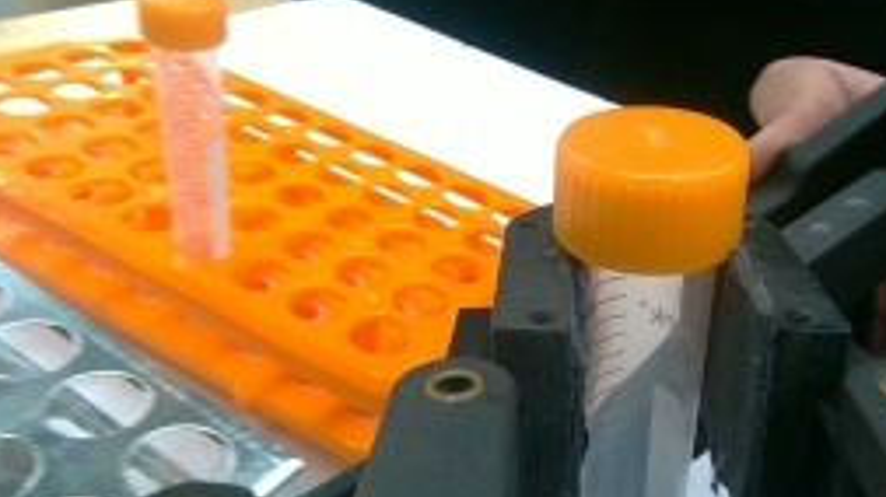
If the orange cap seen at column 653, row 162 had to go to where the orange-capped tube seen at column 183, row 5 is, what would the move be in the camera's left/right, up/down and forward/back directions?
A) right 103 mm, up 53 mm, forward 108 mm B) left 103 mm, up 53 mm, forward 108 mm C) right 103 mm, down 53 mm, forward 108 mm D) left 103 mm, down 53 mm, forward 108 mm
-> B) left 103 mm, up 53 mm, forward 108 mm
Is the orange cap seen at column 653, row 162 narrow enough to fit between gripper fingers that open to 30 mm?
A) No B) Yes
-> B) Yes
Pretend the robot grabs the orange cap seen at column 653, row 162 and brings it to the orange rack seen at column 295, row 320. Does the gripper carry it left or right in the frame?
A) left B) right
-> A) left
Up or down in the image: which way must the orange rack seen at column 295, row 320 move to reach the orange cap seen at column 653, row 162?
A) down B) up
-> B) up
